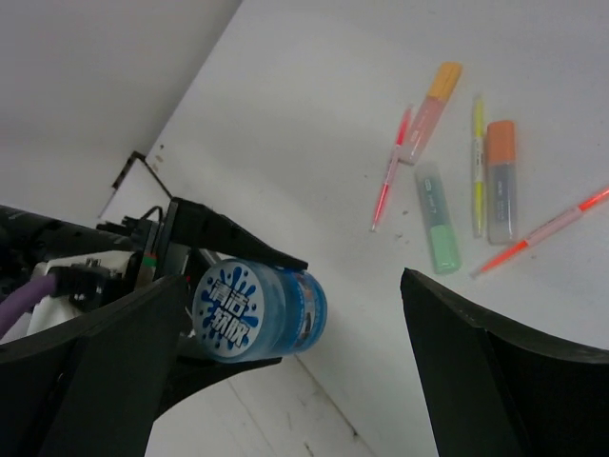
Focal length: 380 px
The actual distance between the point at 227,245 and the point at 206,389 is close to 36.4 centimeters.
The z-distance from the camera to the point at 206,389 is 50.9 centimeters.
The depth of the point at 227,438 is 46.8 centimeters.
The range from the camera to the point at 370,421 is 37.3 centimeters.
The camera is separated from the point at 521,205 by 34.2 centimeters.
